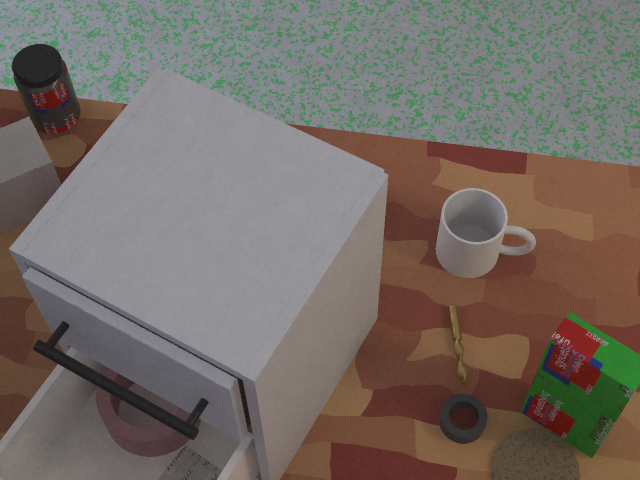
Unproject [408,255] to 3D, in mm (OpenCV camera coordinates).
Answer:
(103, 18, 1247)

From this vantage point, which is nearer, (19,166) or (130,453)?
(130,453)

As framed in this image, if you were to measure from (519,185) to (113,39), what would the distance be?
5.020 ft

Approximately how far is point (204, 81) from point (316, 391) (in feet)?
5.031

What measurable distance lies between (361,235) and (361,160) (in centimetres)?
6.8

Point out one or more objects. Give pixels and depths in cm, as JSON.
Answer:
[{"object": "box", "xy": [582, 384], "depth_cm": 101.4}]

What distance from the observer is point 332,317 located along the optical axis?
1.003 metres

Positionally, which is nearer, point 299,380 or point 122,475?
point 299,380

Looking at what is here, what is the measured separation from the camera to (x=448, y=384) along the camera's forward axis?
116.6cm

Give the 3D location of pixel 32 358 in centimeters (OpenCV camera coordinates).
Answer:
(-31.9, 13.2, 118.7)

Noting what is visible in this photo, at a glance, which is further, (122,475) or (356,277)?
(122,475)

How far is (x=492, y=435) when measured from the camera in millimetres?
1136

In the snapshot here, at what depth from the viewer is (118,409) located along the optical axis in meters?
1.139

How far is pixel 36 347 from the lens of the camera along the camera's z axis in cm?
95.2

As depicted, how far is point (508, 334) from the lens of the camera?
1195 millimetres

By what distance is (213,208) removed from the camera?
93.8cm

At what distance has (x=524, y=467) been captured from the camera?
111.4 cm

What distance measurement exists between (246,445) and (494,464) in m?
0.274
